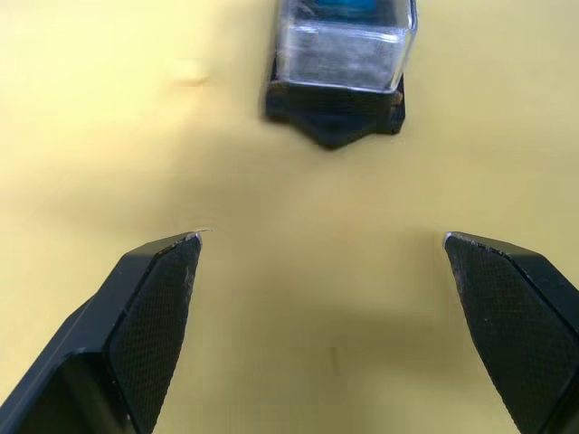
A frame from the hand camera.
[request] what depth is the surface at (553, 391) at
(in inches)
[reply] 2.4 inches
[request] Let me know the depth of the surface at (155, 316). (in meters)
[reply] 0.071 meters
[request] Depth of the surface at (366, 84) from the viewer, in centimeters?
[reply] 11.1 centimeters
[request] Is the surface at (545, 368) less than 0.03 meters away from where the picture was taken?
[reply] nope
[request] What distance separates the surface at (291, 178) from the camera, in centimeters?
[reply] 11.9 centimeters
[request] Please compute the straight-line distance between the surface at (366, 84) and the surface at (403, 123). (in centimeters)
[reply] 1.9 centimeters
